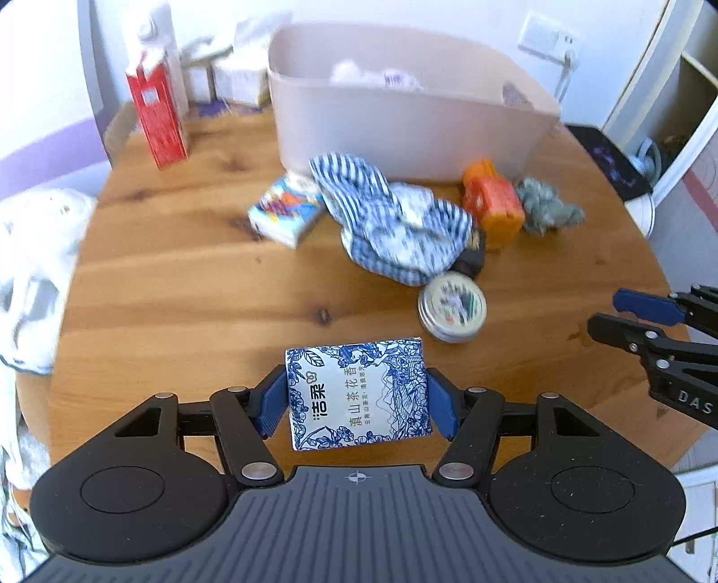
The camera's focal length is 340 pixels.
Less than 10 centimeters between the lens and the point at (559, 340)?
No

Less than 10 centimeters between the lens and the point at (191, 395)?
No

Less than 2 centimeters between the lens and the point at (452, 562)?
No

